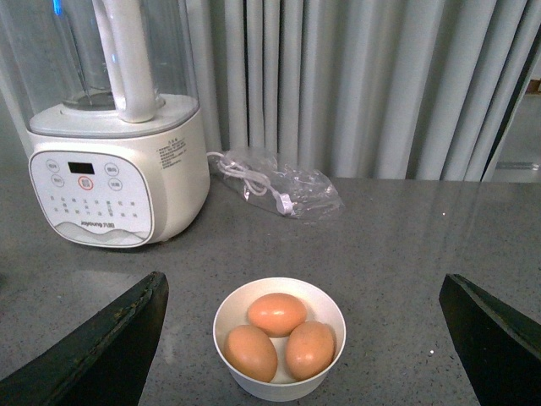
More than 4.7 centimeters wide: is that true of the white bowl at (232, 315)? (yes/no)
yes
